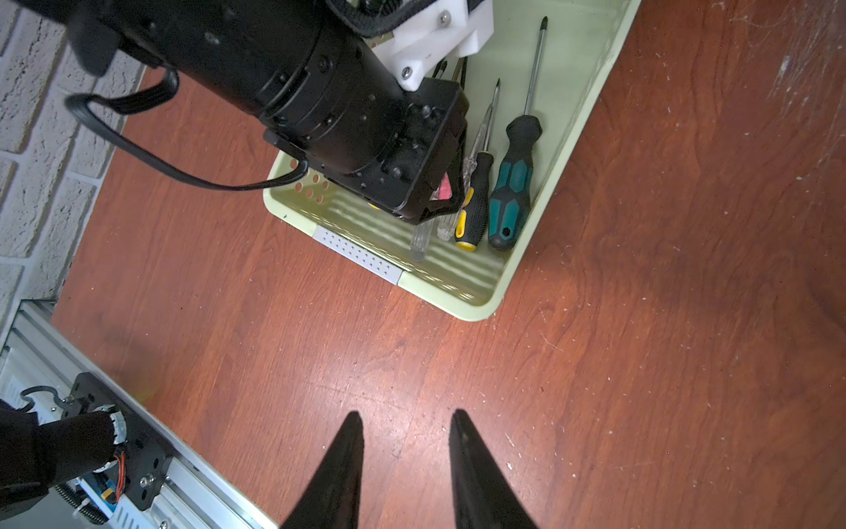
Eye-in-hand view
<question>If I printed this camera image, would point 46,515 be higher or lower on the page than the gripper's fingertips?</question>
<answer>lower</answer>
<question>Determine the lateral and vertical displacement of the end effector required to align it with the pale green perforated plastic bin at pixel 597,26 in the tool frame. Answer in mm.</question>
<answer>169 mm to the right and 141 mm up</answer>
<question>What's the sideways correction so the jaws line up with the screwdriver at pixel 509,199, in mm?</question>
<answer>82 mm to the right</answer>
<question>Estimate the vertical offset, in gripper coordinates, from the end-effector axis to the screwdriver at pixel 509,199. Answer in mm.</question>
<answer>21 mm up</answer>
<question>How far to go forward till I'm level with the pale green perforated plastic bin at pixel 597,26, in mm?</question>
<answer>approximately 256 mm</answer>
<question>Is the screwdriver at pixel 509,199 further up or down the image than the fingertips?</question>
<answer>up</answer>
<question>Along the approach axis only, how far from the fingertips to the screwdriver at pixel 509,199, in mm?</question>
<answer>approximately 169 mm</answer>
